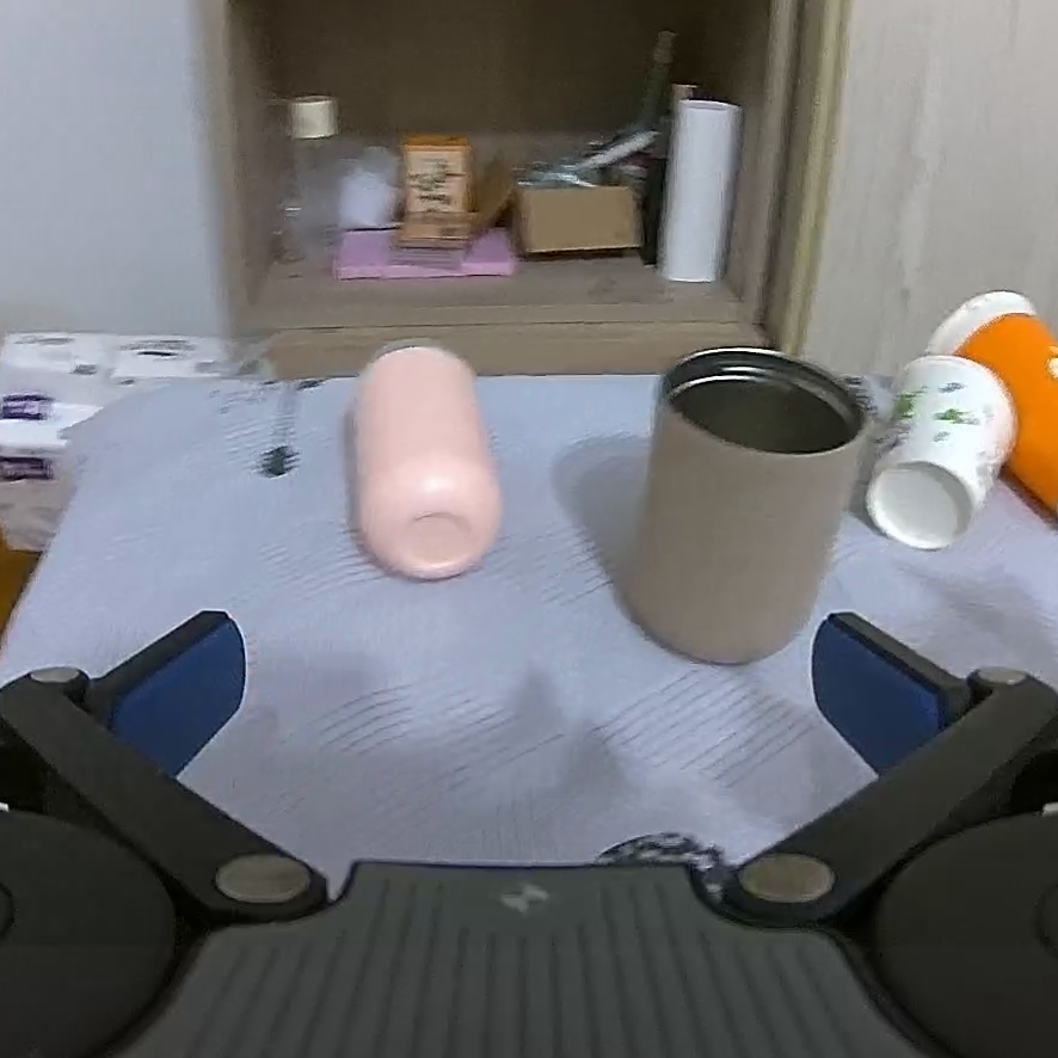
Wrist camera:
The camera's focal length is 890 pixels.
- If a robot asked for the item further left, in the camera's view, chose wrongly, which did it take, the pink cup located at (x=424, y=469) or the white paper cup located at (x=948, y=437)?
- The white paper cup.
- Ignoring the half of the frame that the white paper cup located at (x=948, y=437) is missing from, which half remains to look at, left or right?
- Right.
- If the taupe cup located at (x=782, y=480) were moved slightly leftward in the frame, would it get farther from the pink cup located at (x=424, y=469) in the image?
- No.
